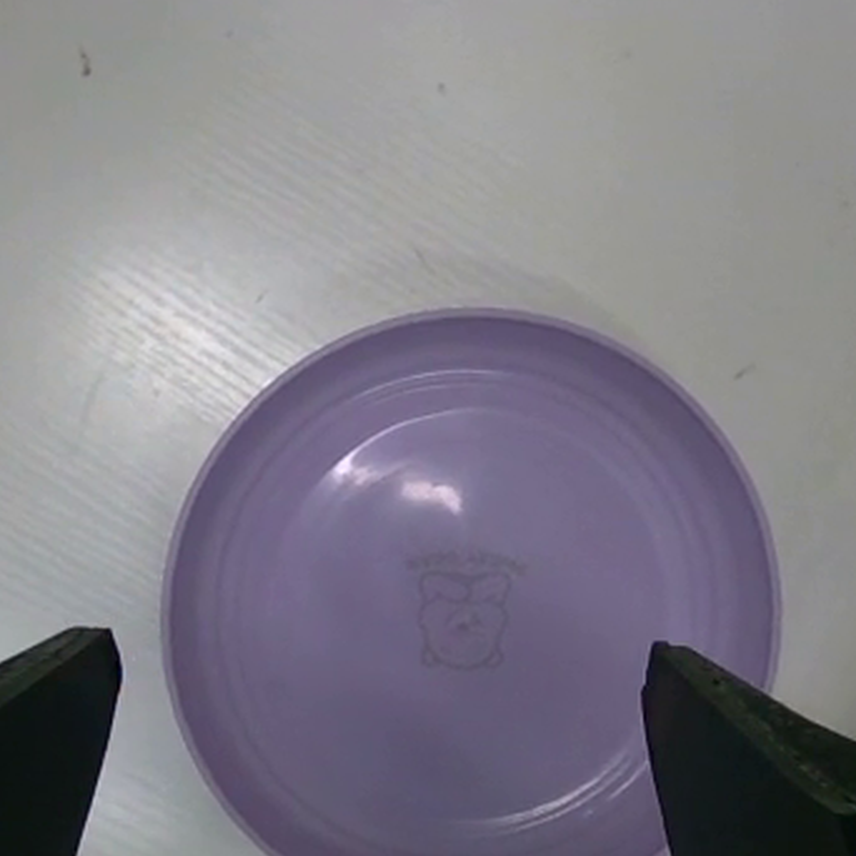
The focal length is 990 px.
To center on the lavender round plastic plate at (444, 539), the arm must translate right.
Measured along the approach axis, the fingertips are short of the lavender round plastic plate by 5.2 inches.
